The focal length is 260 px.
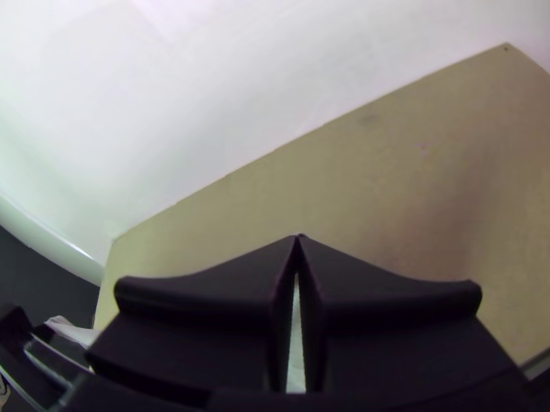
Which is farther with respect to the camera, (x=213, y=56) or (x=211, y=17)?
(x=213, y=56)

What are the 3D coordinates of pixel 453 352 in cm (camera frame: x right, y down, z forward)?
(2.8, 2.6, 3.1)

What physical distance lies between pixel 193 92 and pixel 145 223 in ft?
1.447

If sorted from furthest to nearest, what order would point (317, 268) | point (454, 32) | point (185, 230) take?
point (185, 230), point (454, 32), point (317, 268)

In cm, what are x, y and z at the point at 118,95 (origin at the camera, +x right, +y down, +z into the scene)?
(-30.6, -19.8, 40.4)

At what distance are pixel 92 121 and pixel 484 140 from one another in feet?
2.277

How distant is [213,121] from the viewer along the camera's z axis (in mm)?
458

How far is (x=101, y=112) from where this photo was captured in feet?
1.409

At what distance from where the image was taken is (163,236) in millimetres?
589

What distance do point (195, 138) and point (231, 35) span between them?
219 mm

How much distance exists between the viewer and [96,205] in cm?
67.8

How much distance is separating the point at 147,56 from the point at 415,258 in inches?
19.04

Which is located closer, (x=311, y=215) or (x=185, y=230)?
(x=311, y=215)

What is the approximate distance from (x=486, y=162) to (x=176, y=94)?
483 mm

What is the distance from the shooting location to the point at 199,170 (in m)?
0.554

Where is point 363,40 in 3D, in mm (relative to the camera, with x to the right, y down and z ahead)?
(135, -255, 331)

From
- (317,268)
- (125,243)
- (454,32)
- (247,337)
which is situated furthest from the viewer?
(125,243)

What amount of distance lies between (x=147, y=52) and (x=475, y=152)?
504 millimetres

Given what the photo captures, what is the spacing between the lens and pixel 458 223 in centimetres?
22.5

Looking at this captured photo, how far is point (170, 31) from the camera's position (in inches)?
12.56

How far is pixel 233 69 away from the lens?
37.8 centimetres

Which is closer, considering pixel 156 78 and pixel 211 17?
pixel 211 17

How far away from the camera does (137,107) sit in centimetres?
42.7
